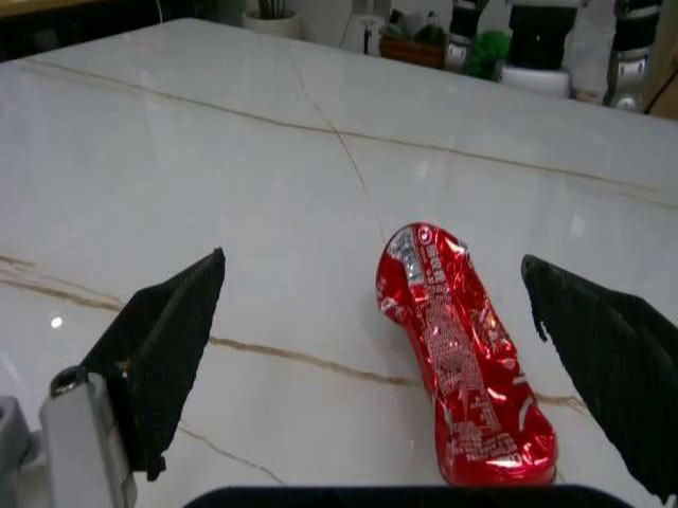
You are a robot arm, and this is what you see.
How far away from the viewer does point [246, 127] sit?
42.6 cm.
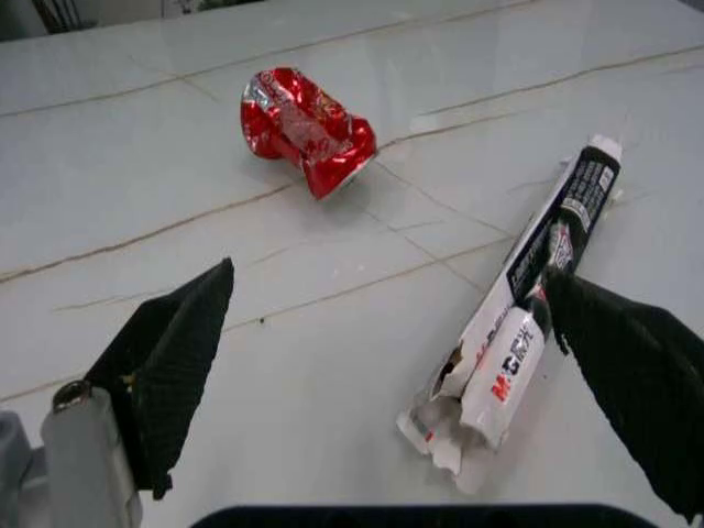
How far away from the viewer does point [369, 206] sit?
23.8 cm.
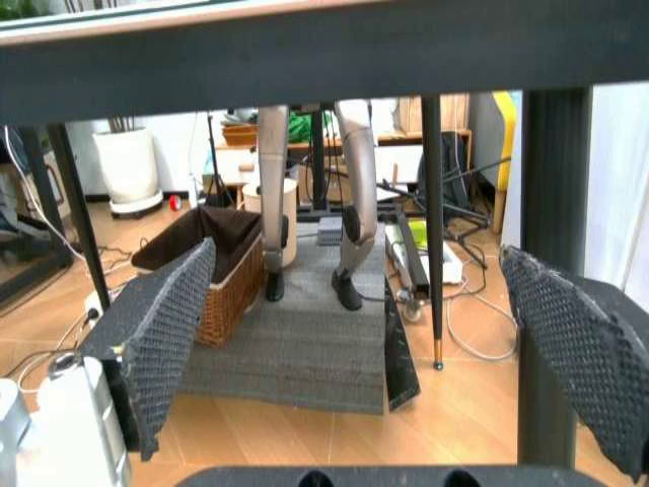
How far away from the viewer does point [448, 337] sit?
119.7 cm.
